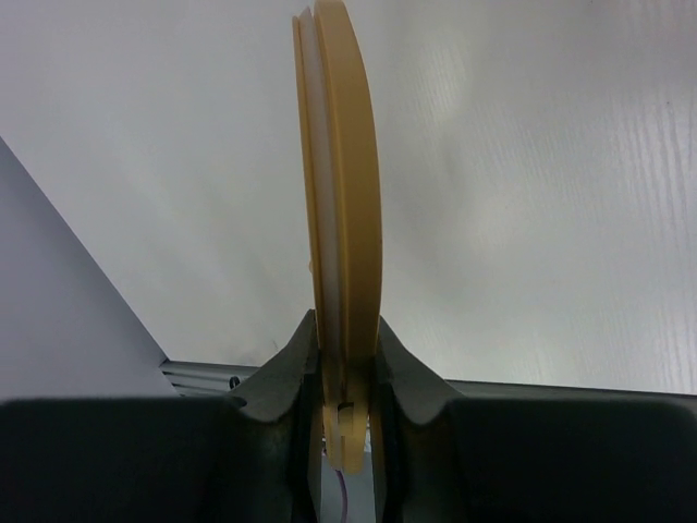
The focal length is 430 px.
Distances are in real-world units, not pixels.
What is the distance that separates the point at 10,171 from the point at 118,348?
0.307m

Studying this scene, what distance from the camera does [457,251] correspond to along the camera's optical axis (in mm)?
339

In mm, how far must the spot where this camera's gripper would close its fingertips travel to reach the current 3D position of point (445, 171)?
191

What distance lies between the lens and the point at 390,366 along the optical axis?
95 millimetres

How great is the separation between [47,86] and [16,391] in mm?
419

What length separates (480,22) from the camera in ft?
0.799

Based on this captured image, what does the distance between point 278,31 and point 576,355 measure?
33.9 cm

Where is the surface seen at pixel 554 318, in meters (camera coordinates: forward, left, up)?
(0.334, -0.159, -0.041)

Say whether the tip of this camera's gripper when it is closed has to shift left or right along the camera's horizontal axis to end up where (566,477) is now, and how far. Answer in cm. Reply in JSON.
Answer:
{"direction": "right", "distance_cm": 1.7}

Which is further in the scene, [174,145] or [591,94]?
[174,145]

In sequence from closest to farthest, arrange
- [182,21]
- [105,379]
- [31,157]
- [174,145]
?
[182,21] → [174,145] → [31,157] → [105,379]

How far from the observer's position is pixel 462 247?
0.336 meters

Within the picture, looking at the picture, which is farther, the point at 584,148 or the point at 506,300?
the point at 506,300

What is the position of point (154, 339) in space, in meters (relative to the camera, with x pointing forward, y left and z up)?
(0.701, 0.328, -0.121)

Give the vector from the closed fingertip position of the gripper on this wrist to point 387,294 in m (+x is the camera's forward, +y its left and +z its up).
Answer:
(0.253, -0.034, -0.007)

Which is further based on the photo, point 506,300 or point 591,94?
point 506,300

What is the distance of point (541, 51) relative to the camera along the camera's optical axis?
0.782 feet

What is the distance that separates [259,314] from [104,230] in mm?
253

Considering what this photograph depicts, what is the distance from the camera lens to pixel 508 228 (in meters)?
0.309

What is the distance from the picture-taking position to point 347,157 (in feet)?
0.276

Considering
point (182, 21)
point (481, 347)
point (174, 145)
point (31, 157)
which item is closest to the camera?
point (182, 21)

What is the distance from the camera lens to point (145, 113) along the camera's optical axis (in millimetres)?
410

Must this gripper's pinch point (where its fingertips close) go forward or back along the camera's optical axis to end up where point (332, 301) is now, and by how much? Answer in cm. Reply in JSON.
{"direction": "back", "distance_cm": 5.0}

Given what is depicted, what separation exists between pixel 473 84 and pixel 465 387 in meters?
0.289

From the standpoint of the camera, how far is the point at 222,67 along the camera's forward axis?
0.339 metres

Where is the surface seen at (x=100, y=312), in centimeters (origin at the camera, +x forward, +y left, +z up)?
(68.9, 41.1, -7.5)
